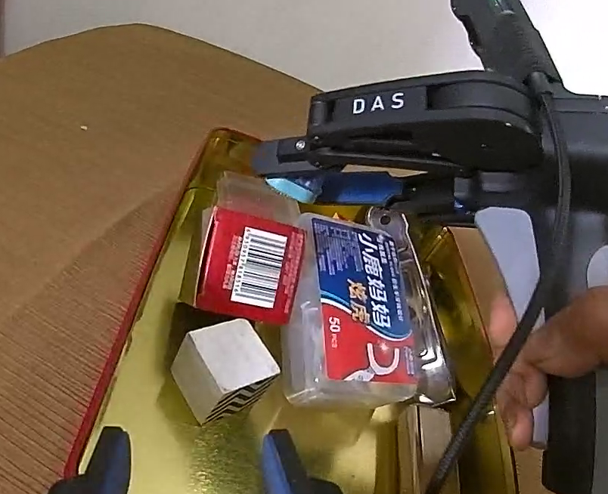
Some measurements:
Work out how far the spot at (261, 267) is from the camera's viewpoint. In millimetres, please.
Answer:
204 mm
Where along the depth axis is the spot at (264, 376), counting from the camera (millimetres)?
Answer:
184 mm
So how far is the spot at (49, 307) from the spot at (147, 134) (millimetres)?
Answer:
198 mm
